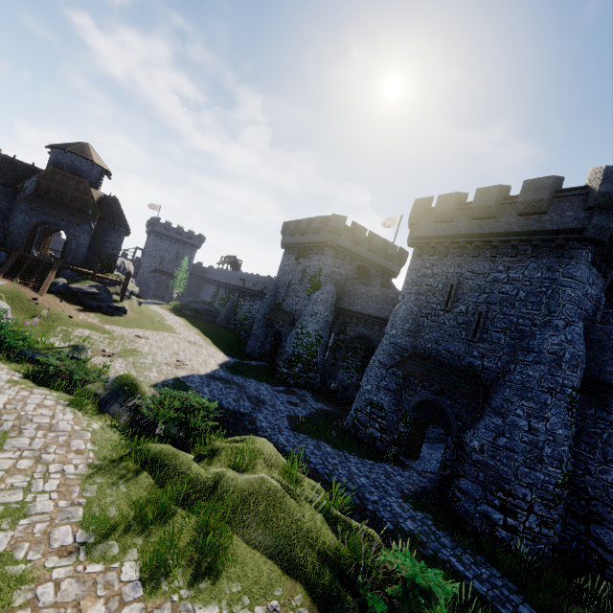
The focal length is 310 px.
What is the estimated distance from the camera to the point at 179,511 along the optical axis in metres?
6.14

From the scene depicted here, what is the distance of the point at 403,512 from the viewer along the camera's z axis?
42.8 feet

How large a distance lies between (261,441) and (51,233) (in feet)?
150

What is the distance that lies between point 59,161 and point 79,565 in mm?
42041

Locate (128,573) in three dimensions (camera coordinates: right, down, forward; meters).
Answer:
(-2.71, 4.07, 4.68)

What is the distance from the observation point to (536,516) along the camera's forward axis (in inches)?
505

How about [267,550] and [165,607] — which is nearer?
[165,607]

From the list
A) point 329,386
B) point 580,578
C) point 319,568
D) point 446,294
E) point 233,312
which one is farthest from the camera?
point 233,312

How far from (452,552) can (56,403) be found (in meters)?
14.4

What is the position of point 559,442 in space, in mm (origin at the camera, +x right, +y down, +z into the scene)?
(10803, 5820, 13070)

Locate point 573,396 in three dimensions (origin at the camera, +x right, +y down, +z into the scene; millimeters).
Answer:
(11844, 3976, 13609)

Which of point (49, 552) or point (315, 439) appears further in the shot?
point (315, 439)

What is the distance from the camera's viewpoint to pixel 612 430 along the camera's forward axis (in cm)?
1352

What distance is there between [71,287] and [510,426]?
35.2 m

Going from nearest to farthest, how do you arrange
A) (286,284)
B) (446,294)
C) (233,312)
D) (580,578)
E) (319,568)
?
1. (319,568)
2. (580,578)
3. (446,294)
4. (286,284)
5. (233,312)

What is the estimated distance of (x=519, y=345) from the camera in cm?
1527

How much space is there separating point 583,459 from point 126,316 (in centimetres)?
3792

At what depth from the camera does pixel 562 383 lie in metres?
13.5

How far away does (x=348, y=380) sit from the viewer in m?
31.3

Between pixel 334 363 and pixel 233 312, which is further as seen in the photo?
pixel 233 312

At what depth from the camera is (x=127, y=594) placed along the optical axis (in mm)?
4398

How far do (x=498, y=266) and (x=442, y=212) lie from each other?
5104mm

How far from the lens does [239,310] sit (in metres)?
53.2
